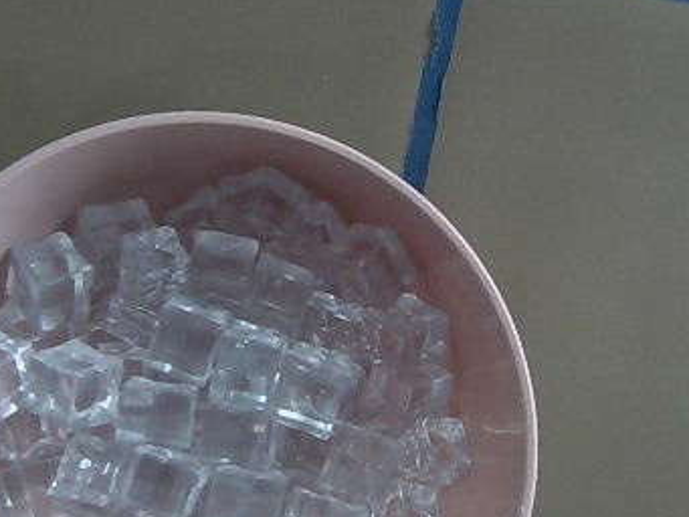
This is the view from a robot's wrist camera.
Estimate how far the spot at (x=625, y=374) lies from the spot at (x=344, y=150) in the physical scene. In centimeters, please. approx. 16.8 cm
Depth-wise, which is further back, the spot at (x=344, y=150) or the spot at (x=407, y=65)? the spot at (x=407, y=65)
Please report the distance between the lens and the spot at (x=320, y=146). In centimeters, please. approx. 28.0 cm
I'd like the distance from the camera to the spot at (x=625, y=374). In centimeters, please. approx. 37.3 cm
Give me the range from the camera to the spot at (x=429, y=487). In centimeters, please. approx. 33.5 cm
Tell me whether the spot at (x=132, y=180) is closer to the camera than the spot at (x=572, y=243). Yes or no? yes
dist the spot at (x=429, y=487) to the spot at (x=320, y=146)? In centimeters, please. approx. 13.4 cm
